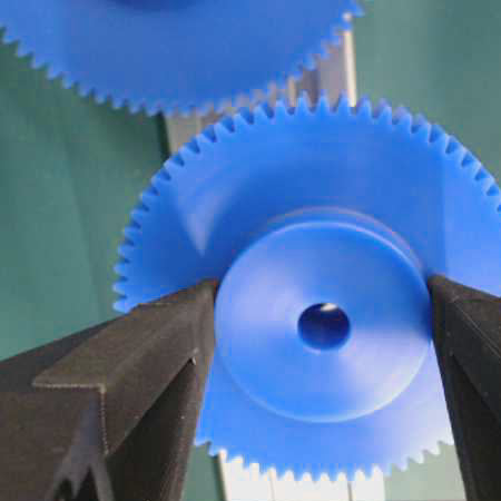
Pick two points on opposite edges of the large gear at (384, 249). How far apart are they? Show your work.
Real size ≈ 7.3 cm
Edges: (216, 353), (494, 183)
Size in the image = √((494 − 216)² + (353 − 183)²) = 326 px
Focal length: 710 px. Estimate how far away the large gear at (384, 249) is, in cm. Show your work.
Depth = focal length × real size ÷ size in the image = 710 × 7.3 ÷ 326 = 15.9 cm
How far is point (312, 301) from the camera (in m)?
0.154
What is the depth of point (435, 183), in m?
0.157
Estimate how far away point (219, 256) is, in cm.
16.3
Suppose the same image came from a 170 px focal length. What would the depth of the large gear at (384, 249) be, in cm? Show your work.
Depth = focal length × real size ÷ size in the image = 170 × 7.3 ÷ 326 = 3.8 cm
